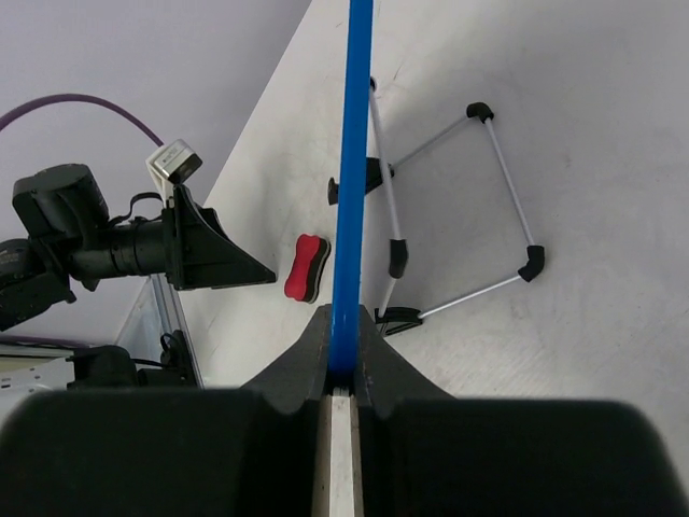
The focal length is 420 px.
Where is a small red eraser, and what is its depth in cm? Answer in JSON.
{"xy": [312, 253], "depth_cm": 44.8}
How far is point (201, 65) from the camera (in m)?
0.644
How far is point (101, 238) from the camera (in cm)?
42.6
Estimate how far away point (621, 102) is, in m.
0.277
